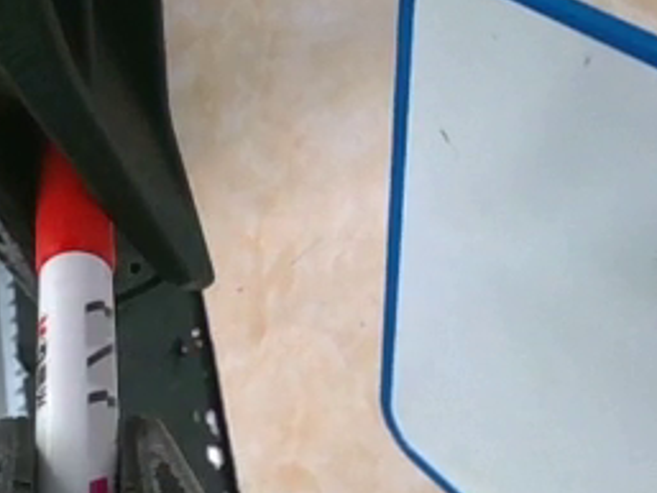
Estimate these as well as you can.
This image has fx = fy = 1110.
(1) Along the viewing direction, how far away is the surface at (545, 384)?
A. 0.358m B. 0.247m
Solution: A
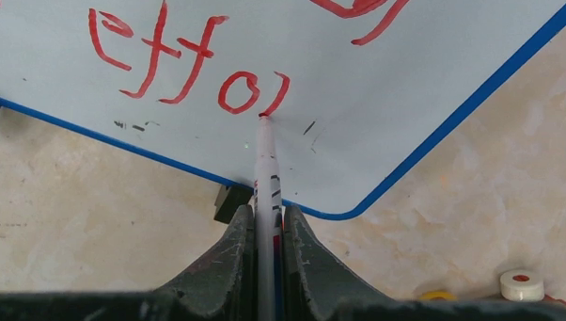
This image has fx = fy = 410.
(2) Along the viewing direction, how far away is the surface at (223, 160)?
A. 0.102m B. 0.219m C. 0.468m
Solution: B
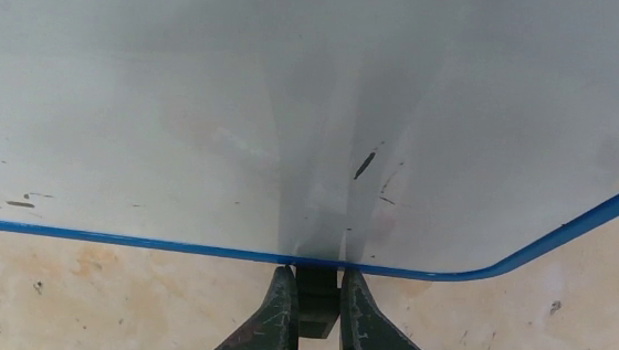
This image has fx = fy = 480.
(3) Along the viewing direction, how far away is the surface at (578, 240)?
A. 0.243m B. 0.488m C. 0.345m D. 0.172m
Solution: D
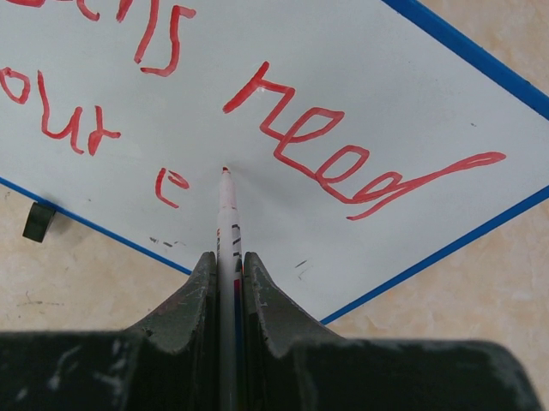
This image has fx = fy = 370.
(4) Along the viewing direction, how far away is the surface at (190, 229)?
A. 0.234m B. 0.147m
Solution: A
